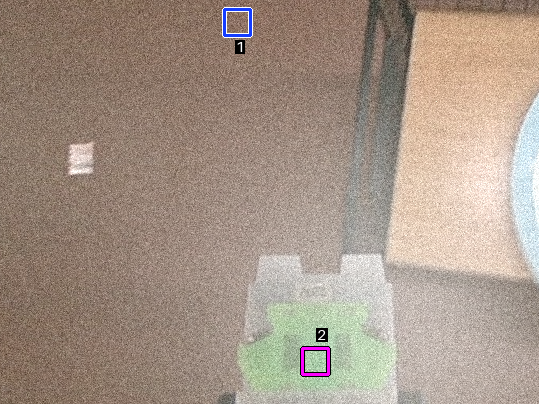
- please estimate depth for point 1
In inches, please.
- 22.2 in, roughly.
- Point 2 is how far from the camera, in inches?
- Depth: 5.5 in.
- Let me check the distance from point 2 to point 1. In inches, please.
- Approximately 18.5 in.
